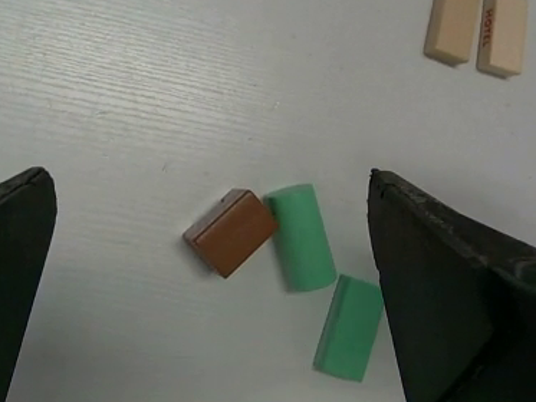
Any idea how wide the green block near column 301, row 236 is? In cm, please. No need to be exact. about 3cm
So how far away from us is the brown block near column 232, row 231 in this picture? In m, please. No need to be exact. about 0.32m
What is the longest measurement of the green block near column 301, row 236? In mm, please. about 64mm
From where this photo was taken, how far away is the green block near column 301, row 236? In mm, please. about 338mm
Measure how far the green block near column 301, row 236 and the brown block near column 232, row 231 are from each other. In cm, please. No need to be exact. about 5cm
